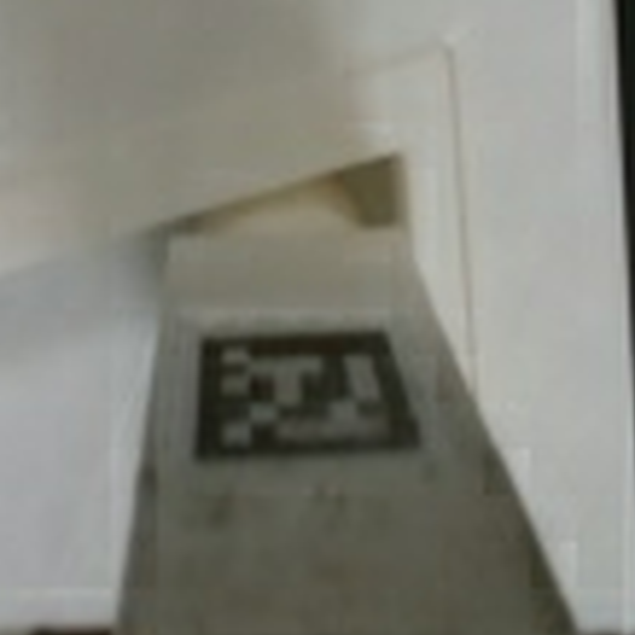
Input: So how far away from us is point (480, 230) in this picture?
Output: Maybe 12.2cm.
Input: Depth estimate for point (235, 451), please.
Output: Estimated at 7.7cm.
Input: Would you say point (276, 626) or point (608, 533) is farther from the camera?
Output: The more distant is point (608, 533).
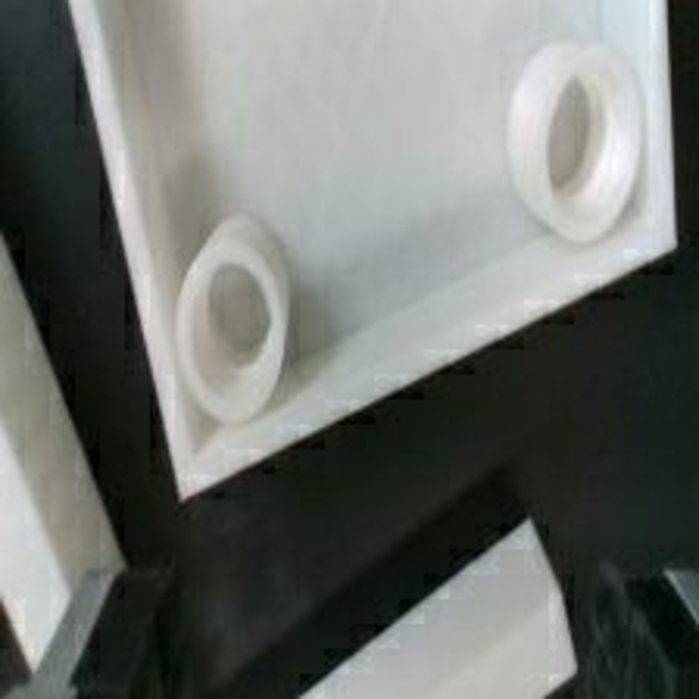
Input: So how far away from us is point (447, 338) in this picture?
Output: Maybe 15.6cm.
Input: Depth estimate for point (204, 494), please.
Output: Estimated at 19.2cm.
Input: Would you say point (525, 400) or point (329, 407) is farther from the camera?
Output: The more distant is point (525, 400).
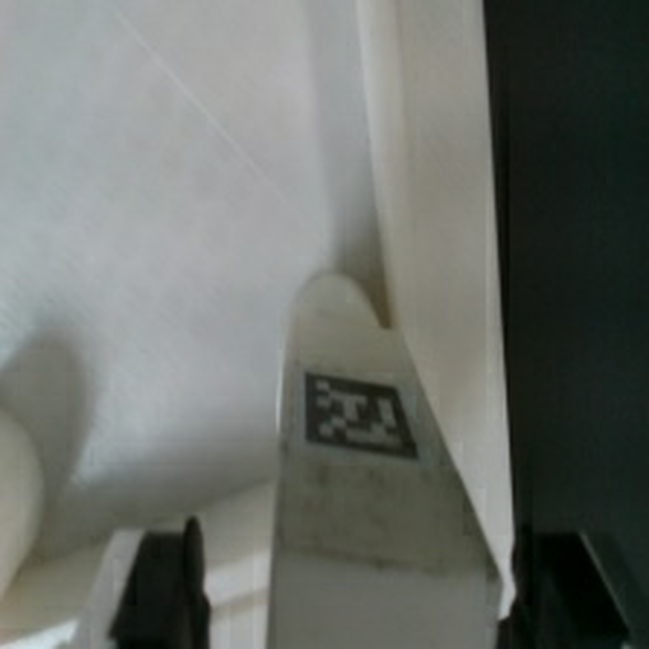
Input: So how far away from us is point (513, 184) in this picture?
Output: Maybe 14.5cm.
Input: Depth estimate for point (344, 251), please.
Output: Estimated at 14.3cm.
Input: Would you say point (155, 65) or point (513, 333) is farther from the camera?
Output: The more distant is point (513, 333).
